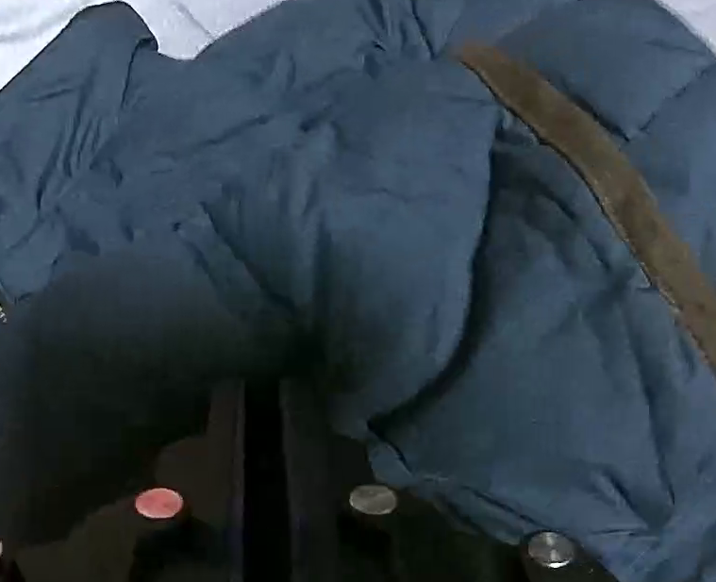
Report the point-to-point distance between the brown trim strip at pixel (621, 217) and pixel (281, 136). Answer in a sentence.
The vector from the brown trim strip at pixel (621, 217) to pixel (281, 136) has a length of 109 millimetres.
what's the real distance the puffy navy-blue quilted jacket at pixel (347, 236) to pixel (598, 6)
Answer in a sentence.
Going straight from the puffy navy-blue quilted jacket at pixel (347, 236) to pixel (598, 6) covers 116 millimetres.
Along the viewing direction, how far away is the puffy navy-blue quilted jacket at pixel (347, 236)? Answer in a sentence.
The distance between the lens and the puffy navy-blue quilted jacket at pixel (347, 236) is 139 millimetres.
Tell me how far into the scene the brown trim strip at pixel (621, 217) sits, measured from the camera. Answer in a sentence.
The camera's distance to the brown trim strip at pixel (621, 217) comes out to 127 millimetres.
Please tell me the depth of pixel (608, 293) as seen from the camera. Answer in a sentence.
The estimated depth of pixel (608, 293) from the camera is 122 millimetres.
Quick one: depth of pixel (392, 204)? Tell me briefly.
Pixel (392, 204) has a depth from the camera of 140 millimetres.
In this picture, how far from the camera is pixel (324, 478)? Tell me briefly.
Pixel (324, 478) lies at roughly 84 millimetres from the camera.
